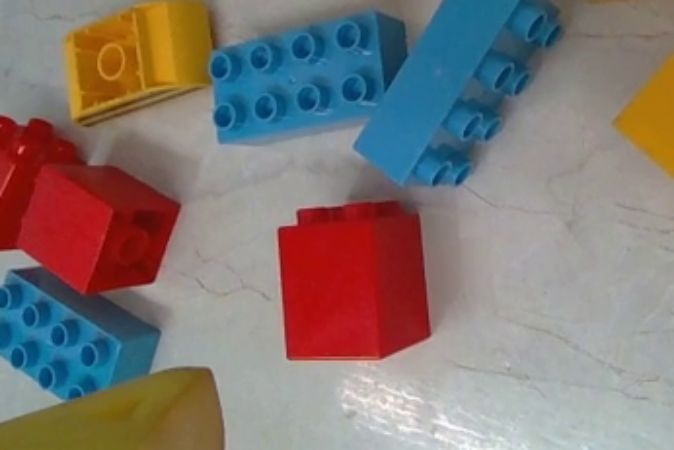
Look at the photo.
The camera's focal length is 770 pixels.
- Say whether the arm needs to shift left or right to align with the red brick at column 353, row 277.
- The red brick at column 353, row 277? left.
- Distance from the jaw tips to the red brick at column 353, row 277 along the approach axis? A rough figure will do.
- 4 in along the approach axis.
